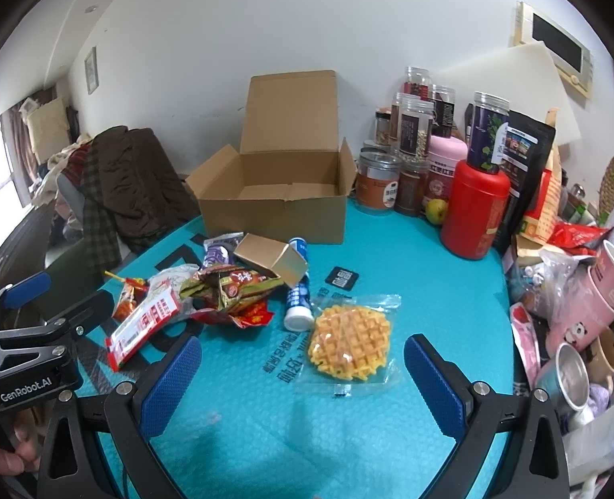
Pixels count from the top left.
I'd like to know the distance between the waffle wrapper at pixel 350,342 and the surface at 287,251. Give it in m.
I get 0.117m.
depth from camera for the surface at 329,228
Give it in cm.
Approximately 37.8cm.
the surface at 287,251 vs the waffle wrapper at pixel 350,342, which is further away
The farther one is the surface at 287,251.
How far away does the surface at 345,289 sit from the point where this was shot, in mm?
319mm from the camera.
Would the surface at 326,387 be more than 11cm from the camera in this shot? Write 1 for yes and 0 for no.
1
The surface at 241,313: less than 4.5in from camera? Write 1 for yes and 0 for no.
0
